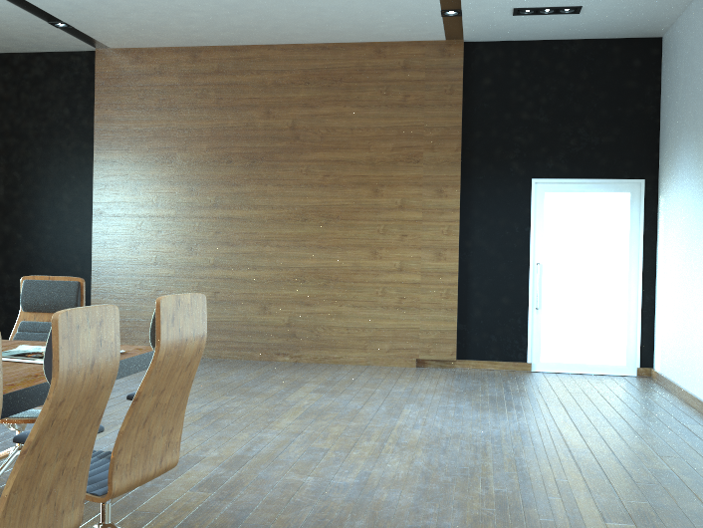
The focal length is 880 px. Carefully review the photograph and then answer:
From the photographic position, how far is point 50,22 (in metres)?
9.41

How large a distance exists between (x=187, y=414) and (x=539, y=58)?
5.78 m

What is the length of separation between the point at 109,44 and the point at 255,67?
1.78 metres

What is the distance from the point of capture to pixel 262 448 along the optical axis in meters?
5.74

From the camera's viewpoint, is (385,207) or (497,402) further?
(385,207)

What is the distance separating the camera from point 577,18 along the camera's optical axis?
9065 mm

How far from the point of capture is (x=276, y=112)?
1031 cm

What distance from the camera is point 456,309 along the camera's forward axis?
32.9 feet

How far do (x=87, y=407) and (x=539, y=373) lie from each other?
26.1 ft

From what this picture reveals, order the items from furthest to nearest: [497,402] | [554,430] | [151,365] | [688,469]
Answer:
[497,402], [554,430], [688,469], [151,365]

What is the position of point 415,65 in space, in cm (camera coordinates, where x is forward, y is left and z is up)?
(1008, -73, 226)

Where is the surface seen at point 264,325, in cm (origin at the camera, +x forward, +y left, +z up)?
(1035, 103, -72)

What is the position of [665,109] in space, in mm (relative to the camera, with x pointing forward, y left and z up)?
(9545, -3329, 1644)

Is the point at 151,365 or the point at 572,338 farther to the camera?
the point at 572,338

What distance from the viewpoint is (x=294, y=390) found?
8.22 m

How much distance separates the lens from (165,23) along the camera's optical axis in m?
9.39

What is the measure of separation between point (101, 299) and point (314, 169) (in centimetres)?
306

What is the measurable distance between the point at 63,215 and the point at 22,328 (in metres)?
6.19

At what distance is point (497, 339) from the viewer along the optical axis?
1007 cm

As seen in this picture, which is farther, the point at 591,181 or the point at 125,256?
the point at 125,256

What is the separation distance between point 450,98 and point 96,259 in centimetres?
465

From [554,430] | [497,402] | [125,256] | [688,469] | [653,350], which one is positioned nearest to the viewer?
[688,469]

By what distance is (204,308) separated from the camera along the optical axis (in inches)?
137
